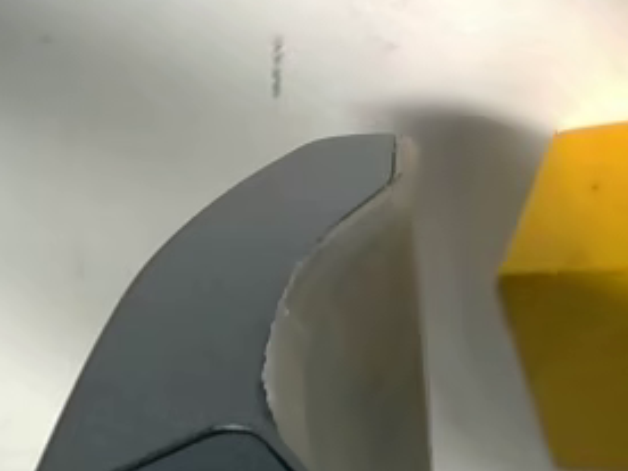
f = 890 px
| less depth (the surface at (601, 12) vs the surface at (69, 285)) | surface at (601, 12) |
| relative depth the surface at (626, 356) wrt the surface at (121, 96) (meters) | -0.07 |
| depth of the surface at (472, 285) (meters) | 0.18 |
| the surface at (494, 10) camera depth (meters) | 0.14 |
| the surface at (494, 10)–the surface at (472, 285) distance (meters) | 0.06 |
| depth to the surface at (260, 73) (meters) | 0.17 |
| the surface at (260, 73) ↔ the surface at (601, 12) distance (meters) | 0.06 |
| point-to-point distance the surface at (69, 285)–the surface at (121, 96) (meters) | 0.07 |
